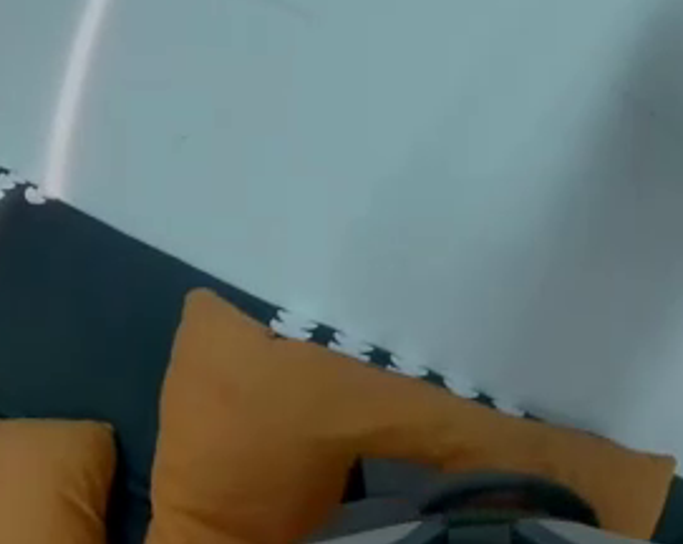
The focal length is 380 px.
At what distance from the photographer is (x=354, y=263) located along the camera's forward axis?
0.43 meters

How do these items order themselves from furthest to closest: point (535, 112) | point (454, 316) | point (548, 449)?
point (454, 316) → point (535, 112) → point (548, 449)

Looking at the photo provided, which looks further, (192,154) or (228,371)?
(192,154)

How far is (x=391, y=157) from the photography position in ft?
1.28

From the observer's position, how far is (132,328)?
471 millimetres

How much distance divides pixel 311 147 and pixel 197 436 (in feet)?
0.96

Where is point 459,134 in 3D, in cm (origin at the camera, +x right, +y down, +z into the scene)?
(11.0, -14.0, 36.6)

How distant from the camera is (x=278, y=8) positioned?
38.6 centimetres

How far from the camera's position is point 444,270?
40.3cm

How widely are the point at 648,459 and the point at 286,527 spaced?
39.3 centimetres

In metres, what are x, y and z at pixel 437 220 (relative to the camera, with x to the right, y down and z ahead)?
(0.096, -0.056, 0.393)

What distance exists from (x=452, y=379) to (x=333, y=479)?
204 millimetres

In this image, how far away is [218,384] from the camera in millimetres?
323

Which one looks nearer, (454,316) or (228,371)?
(228,371)

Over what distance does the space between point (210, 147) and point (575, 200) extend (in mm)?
397

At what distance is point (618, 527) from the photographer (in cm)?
26.2

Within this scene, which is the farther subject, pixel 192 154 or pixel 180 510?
pixel 192 154

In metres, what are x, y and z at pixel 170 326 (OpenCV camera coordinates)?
(-0.205, 0.058, 0.468)

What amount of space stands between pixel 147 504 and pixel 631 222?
0.67 meters

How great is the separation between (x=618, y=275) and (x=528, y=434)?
0.21 meters

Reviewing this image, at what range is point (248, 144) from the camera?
0.43m

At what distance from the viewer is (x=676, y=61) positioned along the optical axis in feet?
0.91

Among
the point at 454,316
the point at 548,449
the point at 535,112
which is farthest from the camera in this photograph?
the point at 454,316
